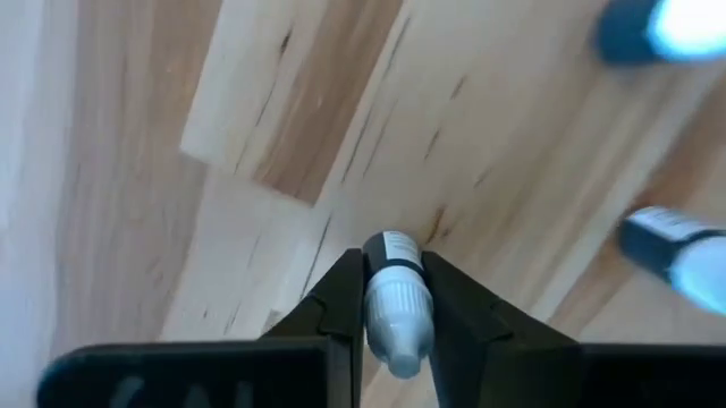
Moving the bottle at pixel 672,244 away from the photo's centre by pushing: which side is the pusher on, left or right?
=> left
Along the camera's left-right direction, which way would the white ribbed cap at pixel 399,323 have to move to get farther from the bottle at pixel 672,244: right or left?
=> left
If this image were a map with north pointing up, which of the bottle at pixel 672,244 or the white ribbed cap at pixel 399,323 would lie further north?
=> the bottle
